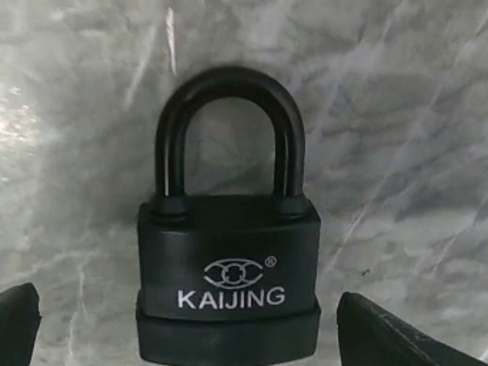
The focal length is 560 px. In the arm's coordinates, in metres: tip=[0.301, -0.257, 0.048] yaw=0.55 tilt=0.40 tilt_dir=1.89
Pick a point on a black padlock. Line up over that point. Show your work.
Black padlock: pixel (229, 263)
Where the gripper would land: (185, 277)
Gap right in the image: about 0.013 m
Gap up in the image: about 0.004 m
Image right, in the arm's axes = (cos(yaw), sin(yaw)) = (cos(0.55), sin(0.55)) = (0.853, 0.523)
Image up, in the arm's axes = (-sin(yaw), cos(yaw)) = (-0.523, 0.853)
Move = gap right * image right + gap up * image up = 0.013 * (0.853, 0.523) + 0.004 * (-0.523, 0.853) = (0.009, 0.010) m
Goal = tip + move = (0.301, -0.257) + (0.009, 0.010) = (0.310, -0.247) m
Length of the move = sqrt(0.009^2 + 0.010^2) = 0.013 m
Lined up already (within 0.02 m)? 0.013 < 0.02, so yes
